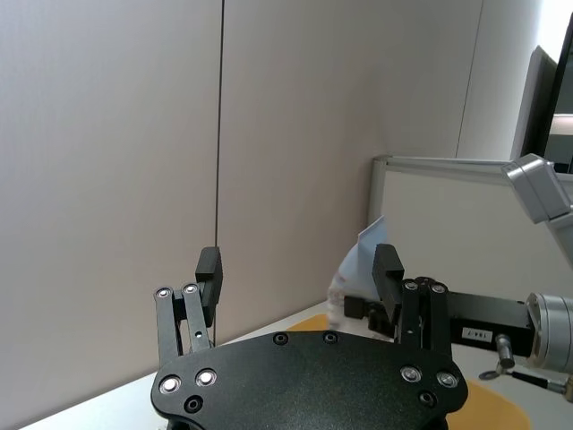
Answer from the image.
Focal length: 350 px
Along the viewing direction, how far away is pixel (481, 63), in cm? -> 127.4 centimetres.
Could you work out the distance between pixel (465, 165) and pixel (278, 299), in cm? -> 52.1 centimetres.
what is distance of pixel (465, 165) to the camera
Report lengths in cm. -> 78.9 centimetres.
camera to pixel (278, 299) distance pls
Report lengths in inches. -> 32.1 inches.
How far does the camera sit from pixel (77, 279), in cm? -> 46.6 centimetres.
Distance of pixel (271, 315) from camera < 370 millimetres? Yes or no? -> No.
